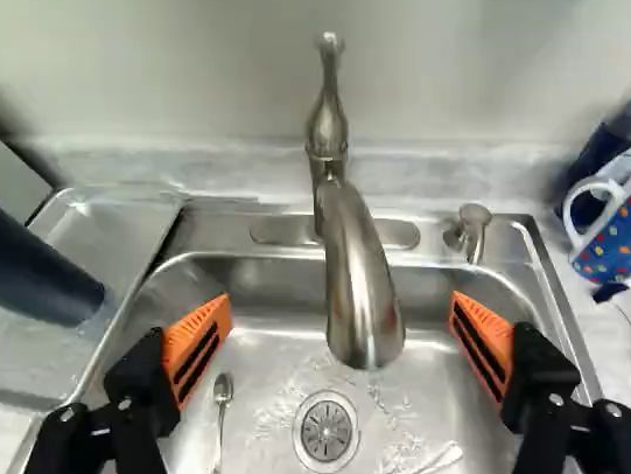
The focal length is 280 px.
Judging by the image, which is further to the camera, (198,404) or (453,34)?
(198,404)

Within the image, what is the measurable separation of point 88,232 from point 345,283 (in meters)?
0.505

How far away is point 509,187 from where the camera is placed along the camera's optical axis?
41.1 cm

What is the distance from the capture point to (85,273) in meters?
0.392

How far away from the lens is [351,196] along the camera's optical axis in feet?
0.678

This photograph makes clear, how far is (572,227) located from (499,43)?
0.245 metres

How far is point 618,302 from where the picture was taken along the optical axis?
12.43 inches

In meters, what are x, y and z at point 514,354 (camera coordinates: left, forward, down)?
(-0.084, 0.110, 0.049)

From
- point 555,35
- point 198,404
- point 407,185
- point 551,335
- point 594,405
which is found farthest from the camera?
point 198,404

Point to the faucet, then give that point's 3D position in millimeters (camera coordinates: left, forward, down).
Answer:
(363, 283), at (-29, 166, 28)

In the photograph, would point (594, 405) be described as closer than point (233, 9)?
Yes

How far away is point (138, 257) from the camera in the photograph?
0.444 meters

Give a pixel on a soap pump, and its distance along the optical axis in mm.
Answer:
(471, 229), 360 mm

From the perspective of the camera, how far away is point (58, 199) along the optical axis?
1.654 feet

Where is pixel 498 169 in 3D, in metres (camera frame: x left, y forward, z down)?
(-0.272, 0.393, -0.100)

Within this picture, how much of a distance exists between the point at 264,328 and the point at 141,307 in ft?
0.711

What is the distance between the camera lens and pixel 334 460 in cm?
44.2

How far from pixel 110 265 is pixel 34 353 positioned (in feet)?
0.439

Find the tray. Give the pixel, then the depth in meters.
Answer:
[105, 227], 0.490 meters

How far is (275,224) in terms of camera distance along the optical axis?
45.2 cm

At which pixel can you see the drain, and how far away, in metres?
(325, 430), 0.470 metres
